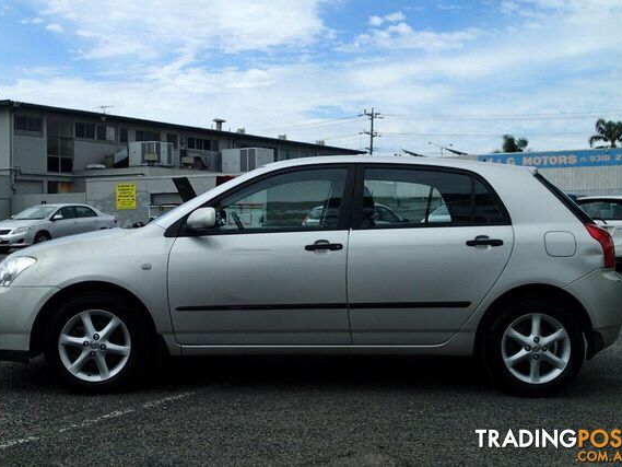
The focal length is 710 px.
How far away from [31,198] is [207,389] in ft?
107

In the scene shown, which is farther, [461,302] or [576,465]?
[461,302]

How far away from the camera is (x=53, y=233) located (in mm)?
21446

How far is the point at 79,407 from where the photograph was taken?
4.54 m

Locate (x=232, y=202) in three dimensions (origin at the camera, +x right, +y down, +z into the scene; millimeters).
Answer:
(-549, -214, 4935)

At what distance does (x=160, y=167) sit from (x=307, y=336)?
119 feet

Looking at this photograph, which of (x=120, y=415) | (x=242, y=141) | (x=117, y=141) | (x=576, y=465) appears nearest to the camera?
(x=576, y=465)

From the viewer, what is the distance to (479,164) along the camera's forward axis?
5114 mm

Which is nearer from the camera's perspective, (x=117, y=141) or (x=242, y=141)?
(x=117, y=141)

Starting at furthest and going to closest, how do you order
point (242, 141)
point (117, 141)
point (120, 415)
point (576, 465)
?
point (242, 141)
point (117, 141)
point (120, 415)
point (576, 465)

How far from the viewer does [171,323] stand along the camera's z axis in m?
4.78

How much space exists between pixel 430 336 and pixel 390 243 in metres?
0.69

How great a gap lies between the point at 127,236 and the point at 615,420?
131 inches

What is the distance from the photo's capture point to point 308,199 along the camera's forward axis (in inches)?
195

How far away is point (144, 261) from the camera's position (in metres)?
4.74

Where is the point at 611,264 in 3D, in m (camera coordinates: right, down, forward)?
(2.06, 0.21, 4.88)

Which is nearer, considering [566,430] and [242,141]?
[566,430]

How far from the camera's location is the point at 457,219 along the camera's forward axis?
4.88 meters

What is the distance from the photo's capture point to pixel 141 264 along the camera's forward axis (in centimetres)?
474

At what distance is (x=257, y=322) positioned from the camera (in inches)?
187

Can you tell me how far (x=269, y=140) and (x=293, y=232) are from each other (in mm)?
48368

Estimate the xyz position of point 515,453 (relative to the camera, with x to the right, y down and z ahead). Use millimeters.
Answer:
(1079, 1160, 3755)

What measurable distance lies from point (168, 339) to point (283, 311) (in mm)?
815
